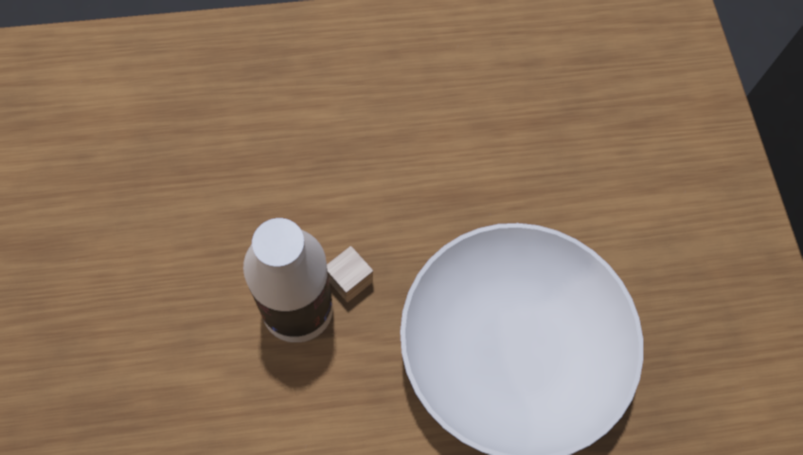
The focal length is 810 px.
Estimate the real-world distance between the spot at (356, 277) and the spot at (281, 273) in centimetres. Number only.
10
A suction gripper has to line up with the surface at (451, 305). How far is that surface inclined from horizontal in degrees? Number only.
31
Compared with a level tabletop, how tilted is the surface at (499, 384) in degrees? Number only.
0
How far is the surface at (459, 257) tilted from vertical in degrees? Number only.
35
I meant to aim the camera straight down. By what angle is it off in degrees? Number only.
23
